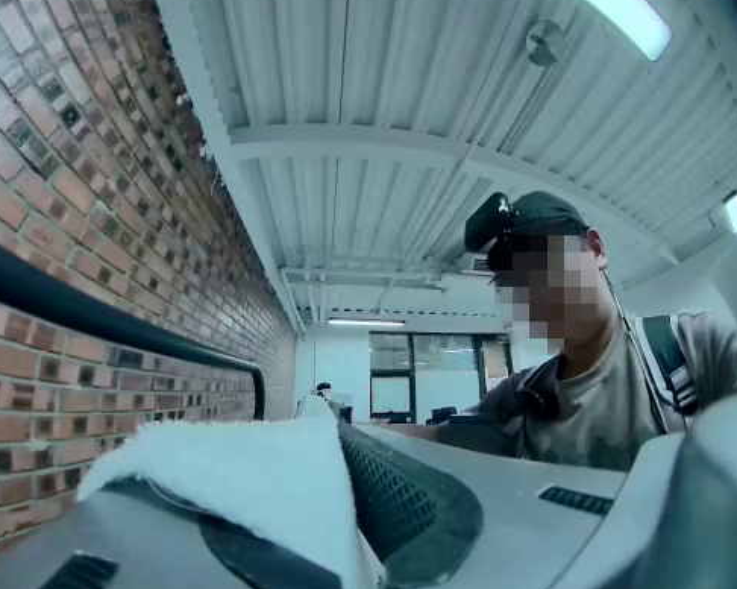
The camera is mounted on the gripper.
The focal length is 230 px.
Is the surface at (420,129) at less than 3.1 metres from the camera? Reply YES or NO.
YES.
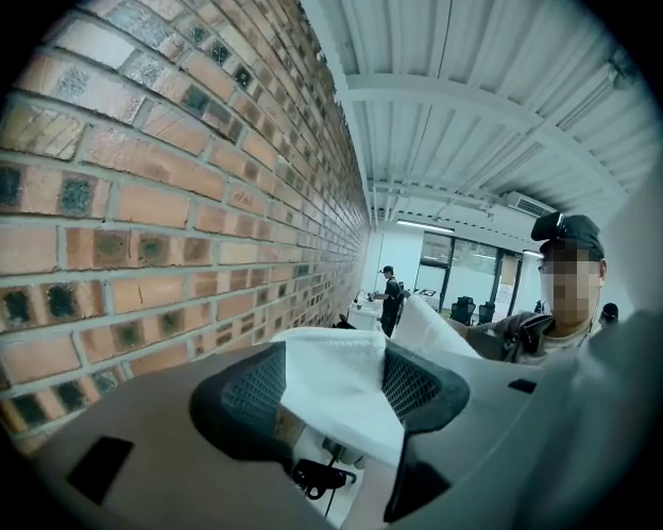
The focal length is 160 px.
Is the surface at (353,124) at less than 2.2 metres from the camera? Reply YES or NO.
YES.
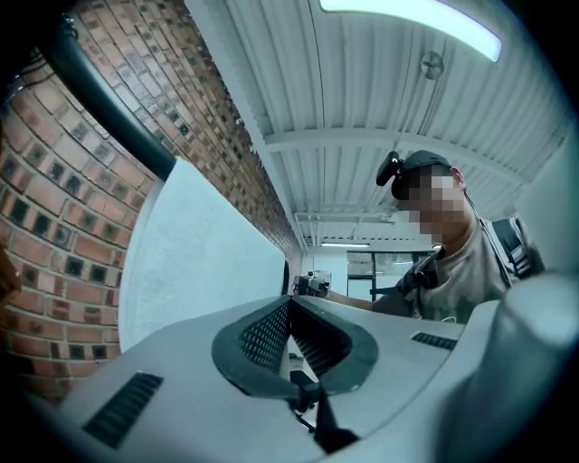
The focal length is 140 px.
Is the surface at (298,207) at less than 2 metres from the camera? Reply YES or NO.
NO.
